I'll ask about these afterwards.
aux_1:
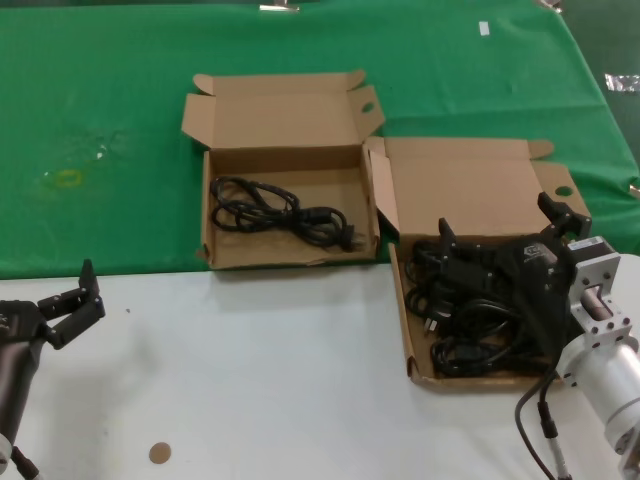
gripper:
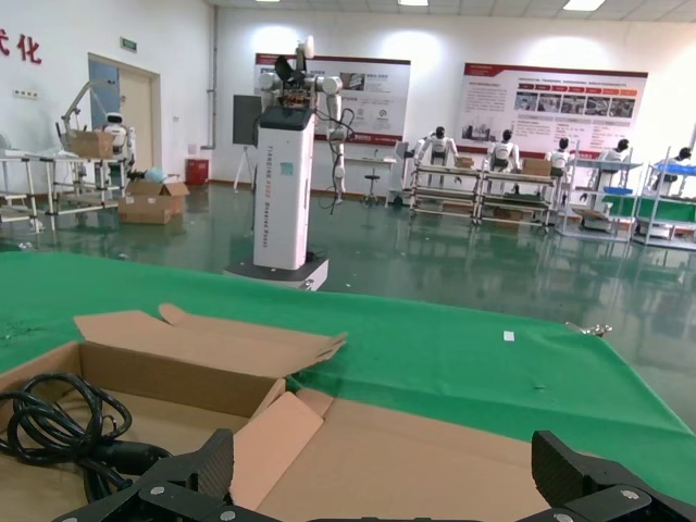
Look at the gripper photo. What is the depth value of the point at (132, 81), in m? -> 5.90 m
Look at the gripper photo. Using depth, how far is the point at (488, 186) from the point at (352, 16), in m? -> 3.26 m
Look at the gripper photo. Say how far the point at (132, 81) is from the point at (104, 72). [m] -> 0.46 m
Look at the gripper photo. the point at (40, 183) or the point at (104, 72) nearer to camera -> The point at (40, 183)
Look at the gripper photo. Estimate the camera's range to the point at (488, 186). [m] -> 6.10 m
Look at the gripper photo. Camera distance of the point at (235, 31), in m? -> 6.75 m
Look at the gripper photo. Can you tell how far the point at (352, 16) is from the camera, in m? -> 6.36 m
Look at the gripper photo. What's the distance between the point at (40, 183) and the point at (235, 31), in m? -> 3.90 m
